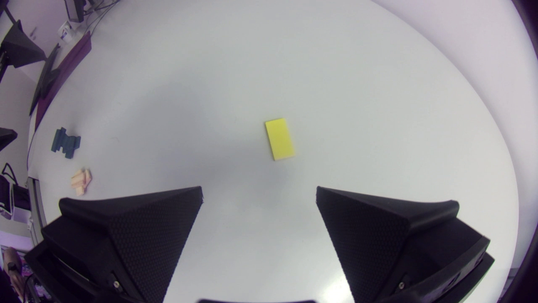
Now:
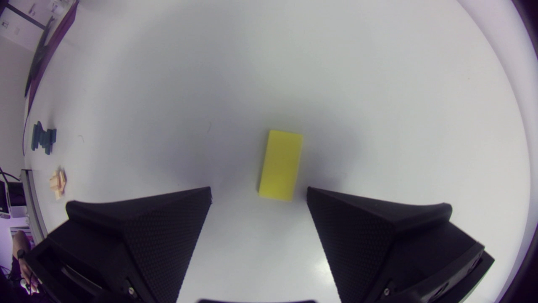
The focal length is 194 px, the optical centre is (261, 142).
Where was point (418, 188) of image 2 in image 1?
[377, 145]
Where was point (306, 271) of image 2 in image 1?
[311, 210]
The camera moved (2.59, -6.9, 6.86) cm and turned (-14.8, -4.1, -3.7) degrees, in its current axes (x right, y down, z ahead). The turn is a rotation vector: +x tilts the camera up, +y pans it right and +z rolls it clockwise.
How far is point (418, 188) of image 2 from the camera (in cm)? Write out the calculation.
In image 1: (377, 145)
Lens distortion: too large to triangulate
Depth by eye ≈ 10.6 cm
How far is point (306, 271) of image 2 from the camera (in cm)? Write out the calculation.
In image 1: (311, 210)
Lens distortion: too large to triangulate
Depth by eye ≈ 11.2 cm
